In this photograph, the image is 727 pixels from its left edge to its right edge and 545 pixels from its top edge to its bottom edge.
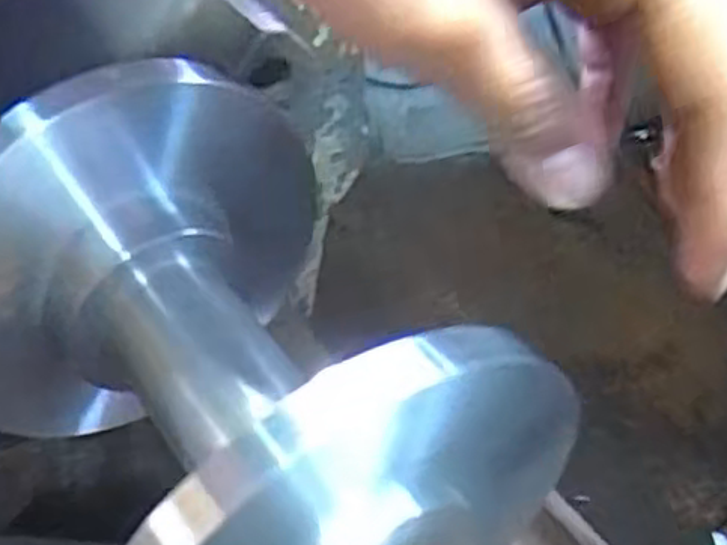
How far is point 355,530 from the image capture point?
0.240 meters

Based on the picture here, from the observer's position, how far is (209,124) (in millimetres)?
334

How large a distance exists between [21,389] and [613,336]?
1.876m

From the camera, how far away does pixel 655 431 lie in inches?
78.16

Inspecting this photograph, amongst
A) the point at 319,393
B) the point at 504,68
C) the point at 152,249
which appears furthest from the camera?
the point at 152,249

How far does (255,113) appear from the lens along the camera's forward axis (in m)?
0.343

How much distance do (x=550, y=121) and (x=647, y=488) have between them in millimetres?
1811

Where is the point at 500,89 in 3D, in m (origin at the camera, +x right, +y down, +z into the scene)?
(0.028, -0.038, 0.205)

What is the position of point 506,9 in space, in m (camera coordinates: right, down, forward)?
(0.028, -0.051, 0.195)

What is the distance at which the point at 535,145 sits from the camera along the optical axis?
0.217 metres

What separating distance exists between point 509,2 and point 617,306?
196.9cm

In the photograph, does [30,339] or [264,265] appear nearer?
[30,339]

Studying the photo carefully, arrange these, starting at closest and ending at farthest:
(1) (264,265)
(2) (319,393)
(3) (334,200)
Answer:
(2) (319,393) → (1) (264,265) → (3) (334,200)

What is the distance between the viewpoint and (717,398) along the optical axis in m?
2.002

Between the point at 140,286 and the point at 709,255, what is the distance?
188 mm

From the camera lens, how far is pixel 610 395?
2.048m

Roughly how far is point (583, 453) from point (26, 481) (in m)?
1.473

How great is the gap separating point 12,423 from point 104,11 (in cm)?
15.9

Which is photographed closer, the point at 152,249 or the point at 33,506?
the point at 152,249

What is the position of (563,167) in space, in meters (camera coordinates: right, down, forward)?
(0.044, -0.023, 0.220)

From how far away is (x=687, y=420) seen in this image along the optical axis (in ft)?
6.505

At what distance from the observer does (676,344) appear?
6.848ft

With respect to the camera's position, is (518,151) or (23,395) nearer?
(518,151)
